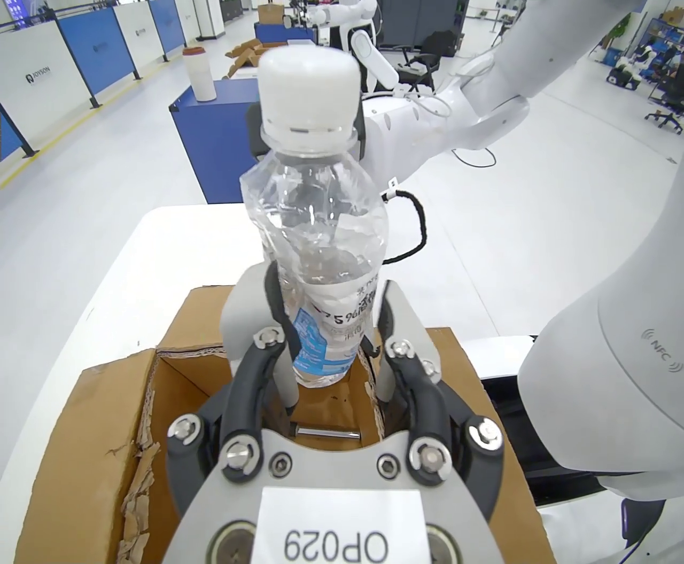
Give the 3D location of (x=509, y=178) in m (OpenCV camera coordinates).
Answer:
(1.454, -0.888, 2.030)

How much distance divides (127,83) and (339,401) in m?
5.69

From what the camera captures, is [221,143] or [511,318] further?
[511,318]

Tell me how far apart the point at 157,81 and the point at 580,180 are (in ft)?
18.14

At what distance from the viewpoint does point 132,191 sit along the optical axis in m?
1.88

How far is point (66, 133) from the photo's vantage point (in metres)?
2.58

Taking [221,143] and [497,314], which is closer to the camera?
[221,143]

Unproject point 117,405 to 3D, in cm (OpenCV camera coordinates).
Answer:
(-20.9, 11.5, 23.8)

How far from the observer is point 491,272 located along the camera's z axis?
1.43 meters

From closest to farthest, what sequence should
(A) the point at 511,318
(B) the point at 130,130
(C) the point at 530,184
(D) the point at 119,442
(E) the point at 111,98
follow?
(D) the point at 119,442
(A) the point at 511,318
(C) the point at 530,184
(B) the point at 130,130
(E) the point at 111,98

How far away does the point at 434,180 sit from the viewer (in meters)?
2.01

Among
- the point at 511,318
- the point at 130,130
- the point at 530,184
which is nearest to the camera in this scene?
the point at 511,318

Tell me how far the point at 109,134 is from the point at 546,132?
4.70 m

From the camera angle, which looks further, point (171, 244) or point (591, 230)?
point (591, 230)

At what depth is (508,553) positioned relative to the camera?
17.6cm

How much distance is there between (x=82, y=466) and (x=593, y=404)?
49.9 centimetres

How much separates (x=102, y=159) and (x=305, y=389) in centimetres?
302.0

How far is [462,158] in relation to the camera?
2.23m

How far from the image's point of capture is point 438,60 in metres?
2.42

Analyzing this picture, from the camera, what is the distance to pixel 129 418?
22.6 centimetres

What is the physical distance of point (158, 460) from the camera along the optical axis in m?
0.24

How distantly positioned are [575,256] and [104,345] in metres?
2.20

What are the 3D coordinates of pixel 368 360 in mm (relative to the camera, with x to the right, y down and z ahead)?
(39, 78, 273)
